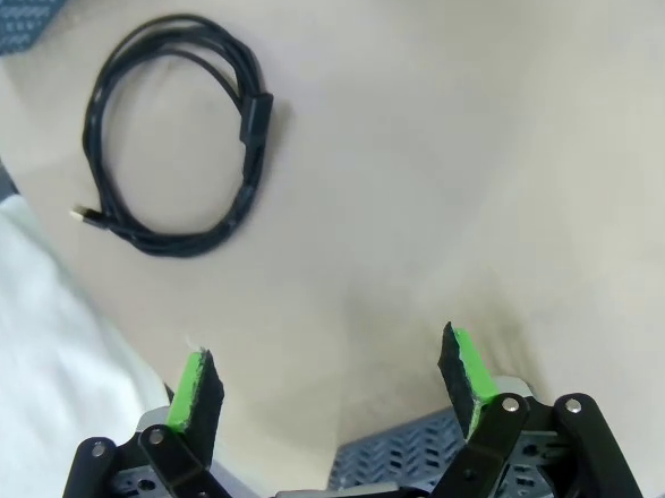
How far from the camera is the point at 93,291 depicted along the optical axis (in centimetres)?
34.0

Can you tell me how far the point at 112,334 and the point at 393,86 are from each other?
13.02 inches

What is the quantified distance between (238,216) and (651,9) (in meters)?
0.337

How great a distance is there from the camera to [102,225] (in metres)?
0.285

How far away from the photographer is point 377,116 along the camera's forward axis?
252 mm

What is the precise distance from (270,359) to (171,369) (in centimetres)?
10.6

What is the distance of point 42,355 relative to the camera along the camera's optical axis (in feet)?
0.944

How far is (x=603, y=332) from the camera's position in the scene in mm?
286

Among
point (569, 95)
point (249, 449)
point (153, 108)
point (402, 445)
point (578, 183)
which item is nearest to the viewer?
point (569, 95)

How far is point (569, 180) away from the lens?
0.248 metres

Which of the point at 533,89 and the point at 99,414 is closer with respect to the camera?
the point at 533,89

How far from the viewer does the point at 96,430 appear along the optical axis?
1.058ft

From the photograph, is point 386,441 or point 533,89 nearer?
point 533,89

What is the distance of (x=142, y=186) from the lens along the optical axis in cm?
29.3

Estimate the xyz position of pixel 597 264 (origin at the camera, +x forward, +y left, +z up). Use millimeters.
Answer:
(266, -200, -12)

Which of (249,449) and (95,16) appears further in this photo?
(249,449)

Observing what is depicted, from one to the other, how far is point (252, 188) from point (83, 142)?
14.1 centimetres

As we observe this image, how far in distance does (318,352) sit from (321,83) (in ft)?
0.676

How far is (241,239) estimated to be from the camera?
29.8cm

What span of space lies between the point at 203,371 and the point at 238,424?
29.0cm

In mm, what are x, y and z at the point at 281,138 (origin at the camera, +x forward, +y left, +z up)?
(266, 34, 73)

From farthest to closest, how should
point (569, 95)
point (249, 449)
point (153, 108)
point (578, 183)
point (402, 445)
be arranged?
point (249, 449), point (402, 445), point (153, 108), point (578, 183), point (569, 95)

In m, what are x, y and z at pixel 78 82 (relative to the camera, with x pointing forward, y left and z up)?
(0.266, 0.204, 0.133)
